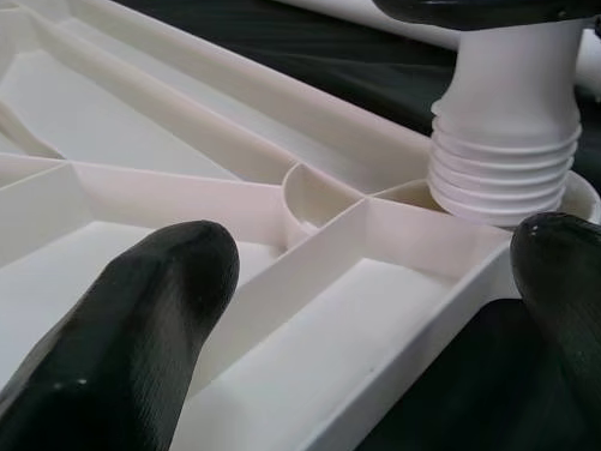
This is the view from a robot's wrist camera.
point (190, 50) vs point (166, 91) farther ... point (190, 50)
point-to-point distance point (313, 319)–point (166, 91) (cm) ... 16.7
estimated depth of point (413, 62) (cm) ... 35.3
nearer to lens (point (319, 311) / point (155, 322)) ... point (155, 322)
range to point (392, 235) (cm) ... 18.9
